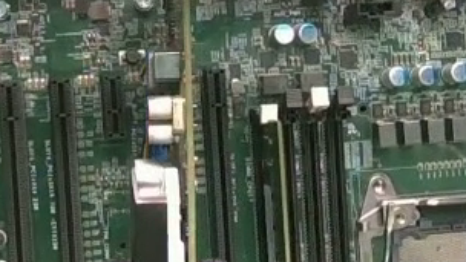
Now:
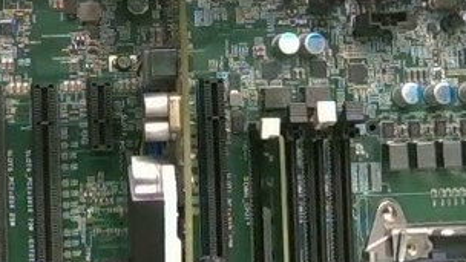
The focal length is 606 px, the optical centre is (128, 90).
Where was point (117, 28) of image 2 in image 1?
[125, 24]
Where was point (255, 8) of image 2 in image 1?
[252, 2]
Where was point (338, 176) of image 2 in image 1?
[332, 155]
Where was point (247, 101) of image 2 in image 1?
[247, 88]
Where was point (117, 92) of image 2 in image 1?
[127, 84]
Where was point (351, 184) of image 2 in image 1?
[344, 161]
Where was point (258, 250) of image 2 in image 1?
[260, 224]
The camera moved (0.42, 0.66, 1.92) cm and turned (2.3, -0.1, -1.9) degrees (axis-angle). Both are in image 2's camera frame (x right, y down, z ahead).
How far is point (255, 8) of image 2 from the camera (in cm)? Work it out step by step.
Same point in image 1: (252, 2)
Lens distortion: small
Without the rotation = (252, 2) rotated by (-2.3, 0.1, 1.9) degrees = (255, 31)
Shift in y = 31 - 8 = 23 px
Pixels from centre = 31 - 90 = -59 px
Depth = (focal length * move down - pixels from centre * move ahead) / shift = (606 * 0.66 - (-59) * 1.92) / 23 = (399.96 - (-113.28)) / 23 = 513.24 / 23 = 22.3 cm
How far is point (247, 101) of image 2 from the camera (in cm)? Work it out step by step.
Same point in image 1: (247, 88)
Lens distortion: small
Without the rotation = (247, 88) rotated by (-2.3, 0.1, 1.9) degrees = (248, 116)
Shift in y = 116 - 101 = 15 px
Pixels from centre = 116 - 90 = 26 px
Depth = (focal length * move down - pixels from centre * move ahead) / shift = (606 * 0.66 - 26 * 1.92) / 15 = (399.96 - 49.92) / 15 = 350.04 / 15 = 23.3 cm
